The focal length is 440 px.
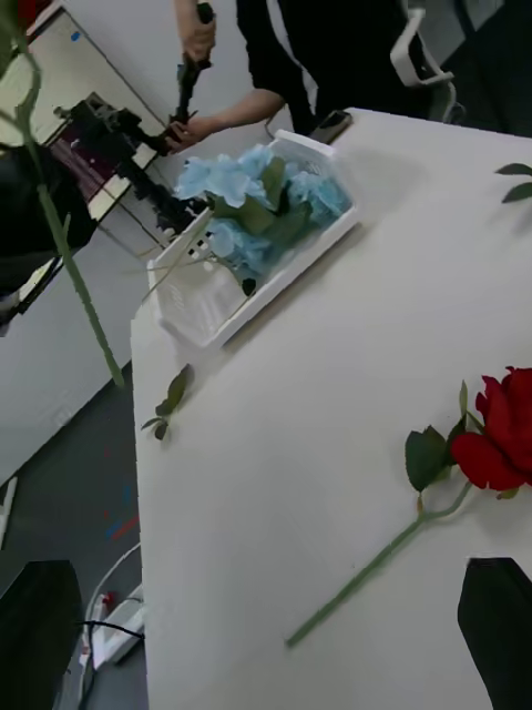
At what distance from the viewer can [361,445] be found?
450 millimetres

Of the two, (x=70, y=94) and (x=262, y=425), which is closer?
(x=262, y=425)

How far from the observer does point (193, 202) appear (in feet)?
3.922

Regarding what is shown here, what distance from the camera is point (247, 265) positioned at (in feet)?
2.543

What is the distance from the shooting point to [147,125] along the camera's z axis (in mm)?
1999

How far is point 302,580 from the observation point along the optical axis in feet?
1.341

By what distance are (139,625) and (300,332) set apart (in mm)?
1299

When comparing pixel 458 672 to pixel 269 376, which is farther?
pixel 269 376

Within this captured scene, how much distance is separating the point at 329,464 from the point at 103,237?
213.0 cm

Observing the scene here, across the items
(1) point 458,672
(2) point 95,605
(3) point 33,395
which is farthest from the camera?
(3) point 33,395

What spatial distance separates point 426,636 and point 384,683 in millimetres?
47

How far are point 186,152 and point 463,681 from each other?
7.519 feet

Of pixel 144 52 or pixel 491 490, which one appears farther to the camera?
pixel 144 52

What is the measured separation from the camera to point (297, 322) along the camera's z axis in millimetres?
643

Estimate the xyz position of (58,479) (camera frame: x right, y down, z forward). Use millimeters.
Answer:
(-1169, 713, 2504)

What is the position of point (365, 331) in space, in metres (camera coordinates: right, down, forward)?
(0.130, -0.031, 0.541)

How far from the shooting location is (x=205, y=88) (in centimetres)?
204.5

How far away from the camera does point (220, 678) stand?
407mm

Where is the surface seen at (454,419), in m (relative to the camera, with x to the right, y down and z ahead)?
(0.179, 0.058, 0.400)

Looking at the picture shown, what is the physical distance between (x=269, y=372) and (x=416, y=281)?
228mm

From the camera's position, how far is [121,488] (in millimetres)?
2044

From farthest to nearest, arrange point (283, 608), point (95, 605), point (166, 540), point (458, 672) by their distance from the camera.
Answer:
1. point (95, 605)
2. point (166, 540)
3. point (283, 608)
4. point (458, 672)

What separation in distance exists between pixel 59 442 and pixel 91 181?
1.697 m
